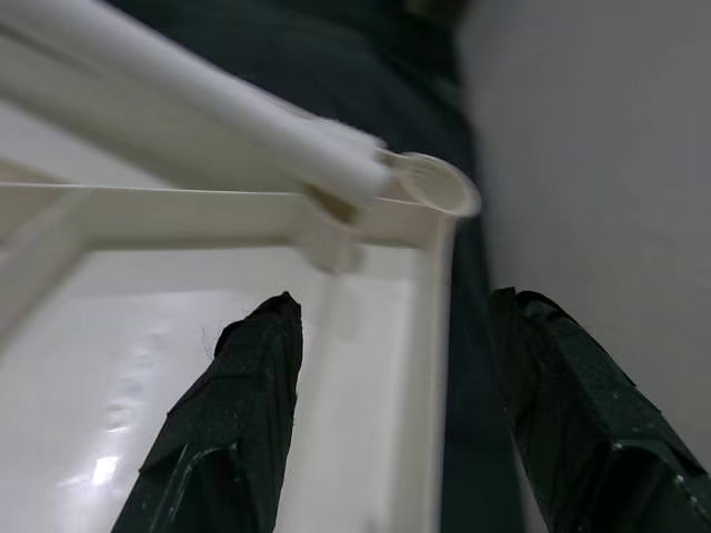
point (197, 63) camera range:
0.222m
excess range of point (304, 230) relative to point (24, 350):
0.082m
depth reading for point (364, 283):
0.248m
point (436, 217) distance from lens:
0.287m
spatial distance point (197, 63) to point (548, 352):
0.217m
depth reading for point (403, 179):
0.296m
